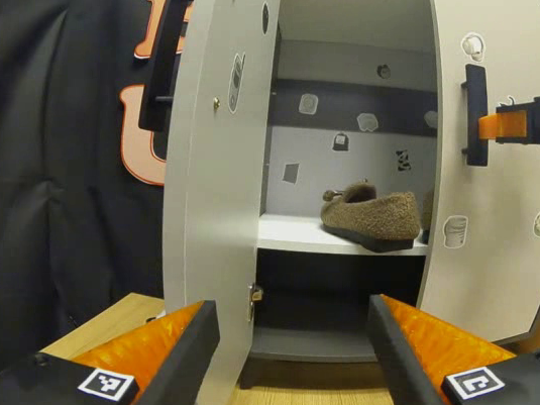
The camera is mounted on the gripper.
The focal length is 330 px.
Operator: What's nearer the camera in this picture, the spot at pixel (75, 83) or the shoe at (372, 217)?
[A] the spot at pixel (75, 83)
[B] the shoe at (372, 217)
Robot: [B]
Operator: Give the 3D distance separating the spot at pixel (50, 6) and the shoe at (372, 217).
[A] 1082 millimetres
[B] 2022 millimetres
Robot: [A]
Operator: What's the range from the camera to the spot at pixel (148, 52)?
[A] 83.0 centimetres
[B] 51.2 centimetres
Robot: [A]
